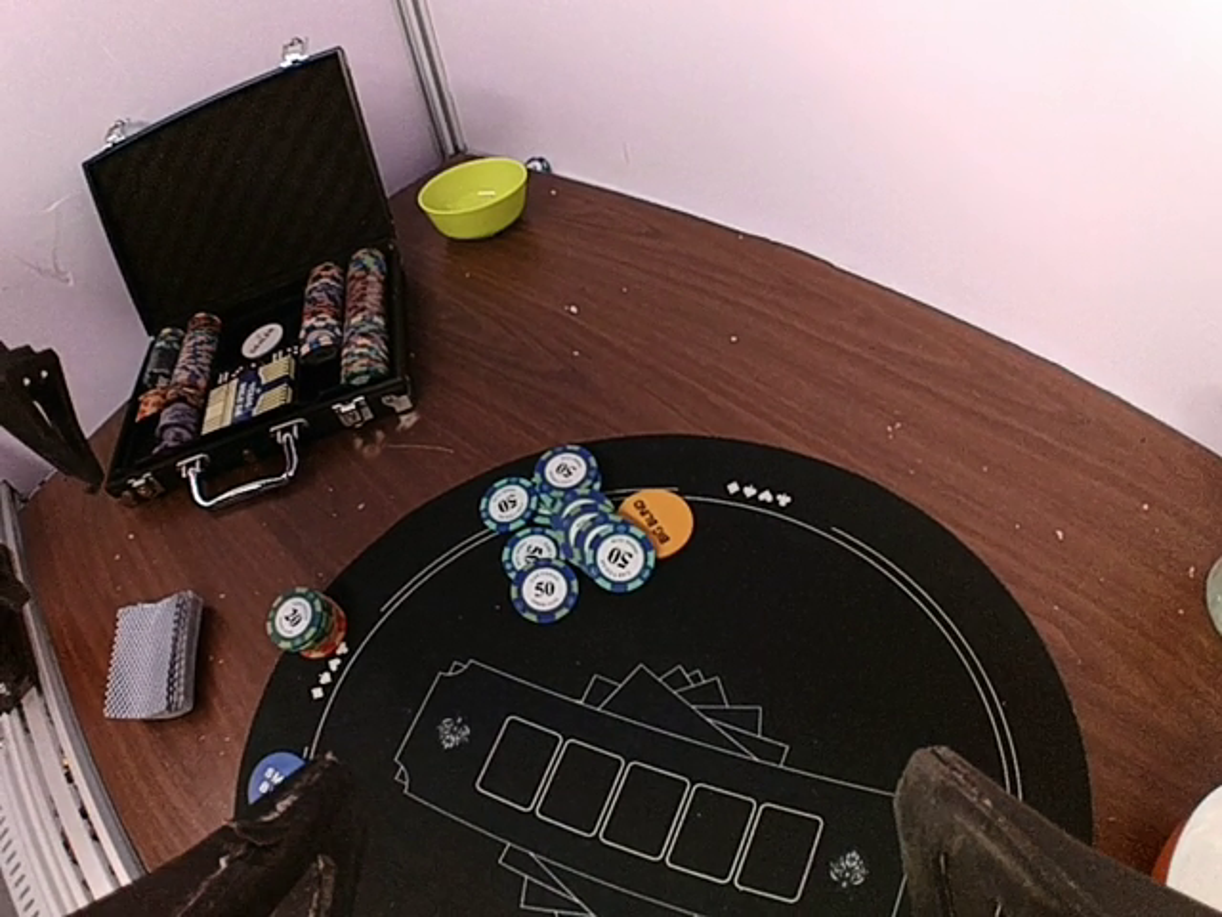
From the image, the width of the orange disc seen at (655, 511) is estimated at 3.0 cm.
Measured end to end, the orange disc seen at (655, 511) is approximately 4.4 cm.
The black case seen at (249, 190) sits 53.0 cm from the camera.
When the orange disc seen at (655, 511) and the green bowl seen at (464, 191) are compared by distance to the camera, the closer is the orange disc.
